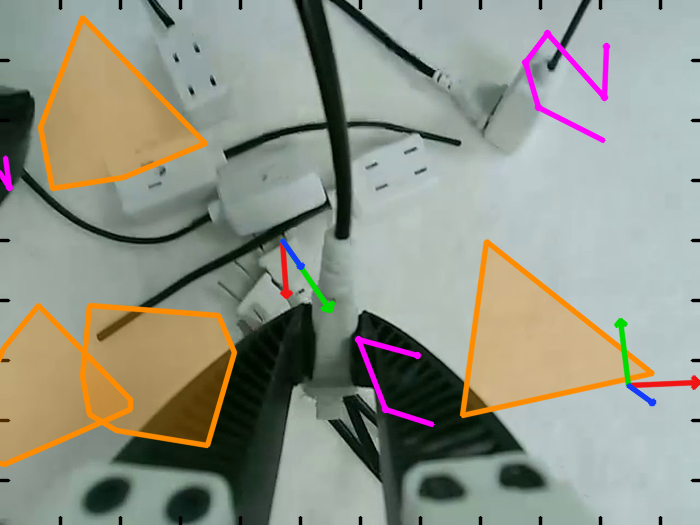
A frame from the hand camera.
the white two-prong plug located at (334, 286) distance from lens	12.0 centimeters
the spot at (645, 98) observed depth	28.4 centimeters
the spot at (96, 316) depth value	24.7 centimeters
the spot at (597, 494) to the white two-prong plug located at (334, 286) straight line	19.1 centimeters
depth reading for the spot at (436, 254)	26.0 centimeters
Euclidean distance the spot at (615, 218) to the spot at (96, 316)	27.2 centimeters
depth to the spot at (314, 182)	24.3 centimeters
